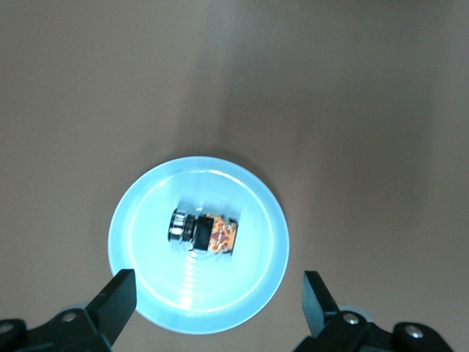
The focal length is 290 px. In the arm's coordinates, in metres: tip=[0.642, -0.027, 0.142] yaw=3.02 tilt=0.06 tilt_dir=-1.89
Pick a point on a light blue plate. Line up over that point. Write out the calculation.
Light blue plate: pixel (191, 292)
Spot straight below the gripper: (225, 239)
Offset right in the image ≈ -0.039 m
Offset up in the image ≈ -0.064 m
Image right, in the arm's axes = (cos(yaw), sin(yaw)) = (cos(3.02), sin(3.02)) = (-0.993, 0.121)
Image up, in the arm's axes = (-sin(yaw), cos(yaw)) = (-0.121, -0.993)
Move = offset right × image right + offset up × image up = -0.039 × (-0.993, 0.121) + (-0.064) × (-0.121, -0.993) = (0.046, 0.059) m
New position = tip + move = (0.642, -0.027) + (0.046, 0.059) = (0.688, 0.032) m
Distance to move = √(0.046² + 0.059²) = 0.075 m
Lined up before the move (within 0.02 m)? 0.075 ≥ 0.02, so no
